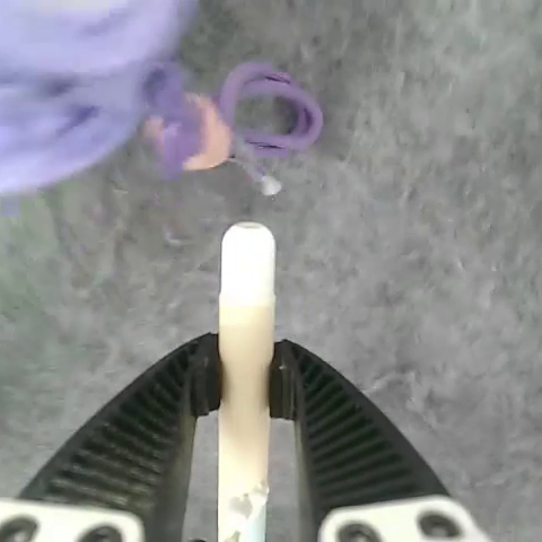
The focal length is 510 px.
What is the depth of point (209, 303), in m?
0.244
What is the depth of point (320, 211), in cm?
23.4
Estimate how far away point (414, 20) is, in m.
0.213
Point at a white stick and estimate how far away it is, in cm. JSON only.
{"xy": [247, 243], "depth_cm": 11.1}
